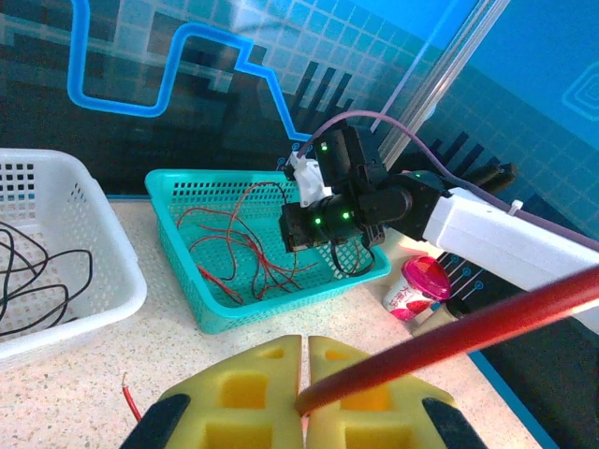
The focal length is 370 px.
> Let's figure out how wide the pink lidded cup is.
12.8 centimetres
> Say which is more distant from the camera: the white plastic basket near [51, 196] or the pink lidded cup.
the pink lidded cup
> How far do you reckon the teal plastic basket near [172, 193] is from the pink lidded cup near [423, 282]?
44.1 centimetres
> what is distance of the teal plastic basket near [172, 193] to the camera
55.5 centimetres
